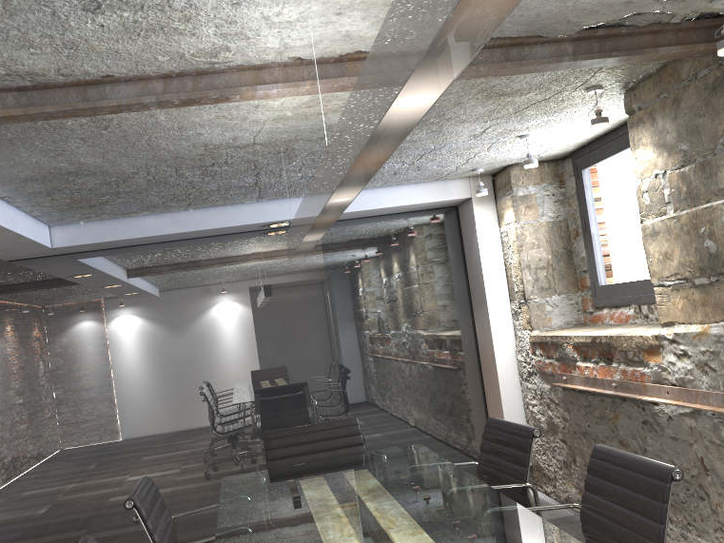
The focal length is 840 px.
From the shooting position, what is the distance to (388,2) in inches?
89.5

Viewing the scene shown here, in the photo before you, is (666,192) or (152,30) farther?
(666,192)

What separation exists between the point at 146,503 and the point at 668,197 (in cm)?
236

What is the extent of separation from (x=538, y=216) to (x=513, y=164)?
37 centimetres

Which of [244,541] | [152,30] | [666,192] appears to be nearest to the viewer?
[152,30]

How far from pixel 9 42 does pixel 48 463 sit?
397cm

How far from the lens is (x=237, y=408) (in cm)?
570

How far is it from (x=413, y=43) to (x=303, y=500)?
88.5 inches

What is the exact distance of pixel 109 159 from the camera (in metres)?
3.65

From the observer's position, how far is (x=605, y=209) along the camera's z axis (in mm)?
4910

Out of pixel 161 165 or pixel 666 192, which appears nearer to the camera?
pixel 666 192

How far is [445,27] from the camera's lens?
0.92 meters

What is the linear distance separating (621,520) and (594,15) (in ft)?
4.96

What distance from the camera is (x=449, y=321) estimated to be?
5930 mm

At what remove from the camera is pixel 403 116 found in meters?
1.32

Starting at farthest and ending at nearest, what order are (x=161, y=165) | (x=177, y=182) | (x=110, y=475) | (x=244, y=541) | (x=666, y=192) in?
(x=110, y=475) > (x=177, y=182) > (x=161, y=165) > (x=666, y=192) > (x=244, y=541)

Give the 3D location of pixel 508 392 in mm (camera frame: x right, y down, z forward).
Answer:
(971, 801, 5558)

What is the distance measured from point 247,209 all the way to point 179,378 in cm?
124

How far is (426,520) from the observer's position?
246 cm

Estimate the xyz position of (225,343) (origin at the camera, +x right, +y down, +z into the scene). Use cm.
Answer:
(-92, 49, 573)

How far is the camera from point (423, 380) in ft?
19.3

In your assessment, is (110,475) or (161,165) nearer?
(161,165)

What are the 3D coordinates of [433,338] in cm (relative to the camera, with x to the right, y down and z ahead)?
(50, 47, 590)
